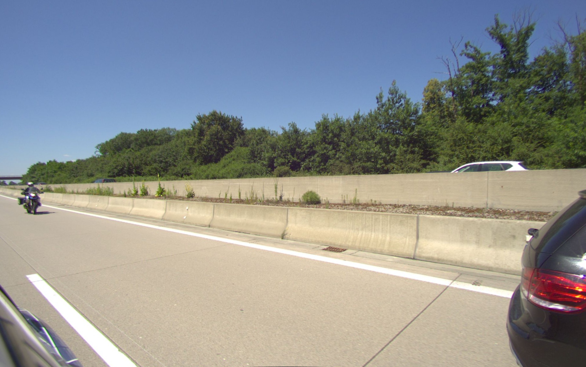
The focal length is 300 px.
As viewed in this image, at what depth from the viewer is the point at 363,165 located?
117ft

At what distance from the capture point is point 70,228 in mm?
10907

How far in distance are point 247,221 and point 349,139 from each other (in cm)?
3041

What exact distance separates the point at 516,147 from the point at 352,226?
81.4 ft

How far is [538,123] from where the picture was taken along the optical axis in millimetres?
25232

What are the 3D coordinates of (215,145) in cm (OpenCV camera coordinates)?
(-1492, -737, 6275)

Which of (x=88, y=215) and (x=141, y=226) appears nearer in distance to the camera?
(x=141, y=226)

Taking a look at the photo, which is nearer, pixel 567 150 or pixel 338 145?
pixel 567 150

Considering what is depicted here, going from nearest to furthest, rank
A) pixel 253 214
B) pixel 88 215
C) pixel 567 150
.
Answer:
pixel 253 214, pixel 88 215, pixel 567 150

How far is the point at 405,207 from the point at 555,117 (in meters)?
29.7

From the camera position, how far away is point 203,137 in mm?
66488

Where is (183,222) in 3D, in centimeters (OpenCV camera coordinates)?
(-401, 147, 1160)

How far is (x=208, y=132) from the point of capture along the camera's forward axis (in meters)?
63.2

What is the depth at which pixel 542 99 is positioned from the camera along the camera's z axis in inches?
1013

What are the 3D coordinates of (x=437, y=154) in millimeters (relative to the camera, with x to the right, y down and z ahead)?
(15056, -2750, 30732)

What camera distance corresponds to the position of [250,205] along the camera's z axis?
37.3 feet

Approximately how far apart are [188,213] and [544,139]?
2812 cm

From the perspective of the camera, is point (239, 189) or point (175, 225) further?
point (239, 189)

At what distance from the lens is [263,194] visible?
12.3 metres

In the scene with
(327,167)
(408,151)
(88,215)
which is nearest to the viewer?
(88,215)

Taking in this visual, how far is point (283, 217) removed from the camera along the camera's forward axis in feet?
27.7

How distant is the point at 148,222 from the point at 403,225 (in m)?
10.2

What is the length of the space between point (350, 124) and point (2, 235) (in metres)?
34.7
